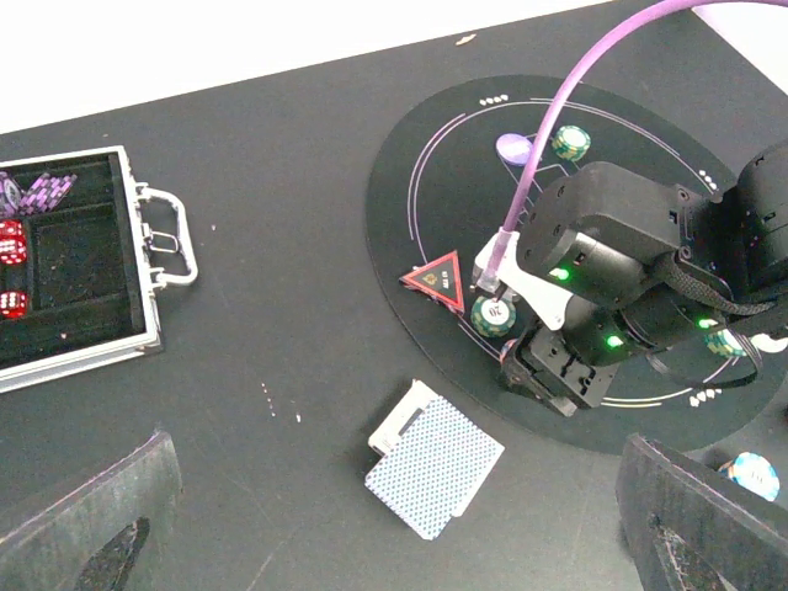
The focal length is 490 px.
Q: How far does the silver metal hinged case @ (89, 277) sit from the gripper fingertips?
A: 42.0 cm
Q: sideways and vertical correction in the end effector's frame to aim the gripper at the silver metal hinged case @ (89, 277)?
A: left by 27.1 cm; down by 9.2 cm
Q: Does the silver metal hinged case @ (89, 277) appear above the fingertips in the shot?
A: yes
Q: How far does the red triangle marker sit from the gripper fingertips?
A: 37.1 cm
